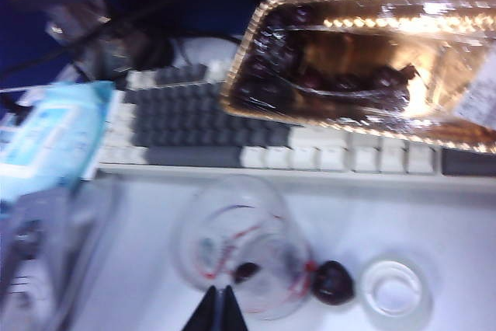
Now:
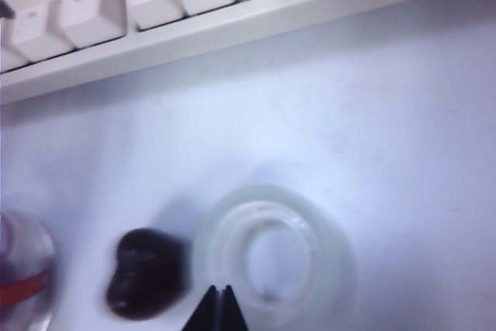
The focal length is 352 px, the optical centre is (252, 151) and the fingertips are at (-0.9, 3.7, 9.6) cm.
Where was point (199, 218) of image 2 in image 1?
[359, 263]
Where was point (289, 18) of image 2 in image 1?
[429, 187]
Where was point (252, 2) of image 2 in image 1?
[413, 176]
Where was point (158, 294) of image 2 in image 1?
[344, 293]
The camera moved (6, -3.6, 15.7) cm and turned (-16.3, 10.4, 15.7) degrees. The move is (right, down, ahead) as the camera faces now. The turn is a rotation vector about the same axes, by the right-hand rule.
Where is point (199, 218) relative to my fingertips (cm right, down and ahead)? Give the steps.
Match in image 1: (359, 263)
Lens distortion: small
With the camera's turn undone = (359, 263) rotated by (16.3, -10.4, -15.7) degrees = (301, 136)
Disparity in x = 301 - 199 = 102 px
Pixels from centre = 301 - 252 = 49 px
Depth = (focal length × move right - pixels from centre × move ahead) / disparity = (352 × 6 - 49 × 15.7) / 102 = (2112 - 769.3) / 102 = 1342.7 / 102 = 13.2 cm
Right of the camera = (x - centre x) × depth / focal length = (199 - 252) × 13.2 / 352 = -2.0 cm
Down from the camera = (y - centre y) × depth / focal length = (218 - 151) × 13.2 / 352 = 2.5 cm
From the fingertips = (right, down, depth) - fingertips = (-2.0, 2.5, 13.2) - (-0.9, 3.7, 9.6) = (-1.1, -1.2, 3.6) cm
Between the fingers? no
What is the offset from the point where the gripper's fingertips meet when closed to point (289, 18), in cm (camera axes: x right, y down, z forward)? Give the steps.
Match in image 1: (429, 187)
Lens distortion: too large to triangulate
Depth by eye ≈ 11.4 cm
Right of the camera = (x - centre x) × depth / focal length = (289 - 252) × 11.4 / 352 = 1.2 cm
Down from the camera = (y - centre y) × depth / focal length = (18 - 151) × 11.4 / 352 = -4.3 cm
From the fingertips = (right, down, depth) - fingertips = (1.2, -4.3, 11.4) - (-0.9, 3.7, 9.6) = (2.1, -8.0, 1.8) cm
Between the fingers? no
